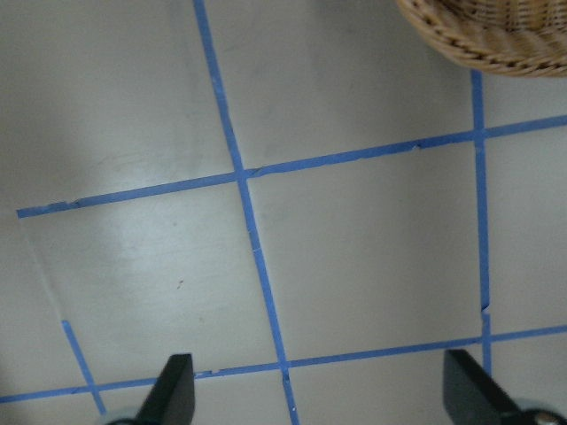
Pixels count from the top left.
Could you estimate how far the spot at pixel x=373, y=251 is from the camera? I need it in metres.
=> 0.442 m
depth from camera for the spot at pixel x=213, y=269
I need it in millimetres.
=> 457 mm
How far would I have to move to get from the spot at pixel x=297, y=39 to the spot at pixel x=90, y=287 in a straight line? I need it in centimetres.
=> 35.1 cm
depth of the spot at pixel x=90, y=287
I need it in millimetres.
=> 471 mm
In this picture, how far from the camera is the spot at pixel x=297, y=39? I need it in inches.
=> 14.8 in
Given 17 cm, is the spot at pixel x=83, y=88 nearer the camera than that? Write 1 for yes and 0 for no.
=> 0
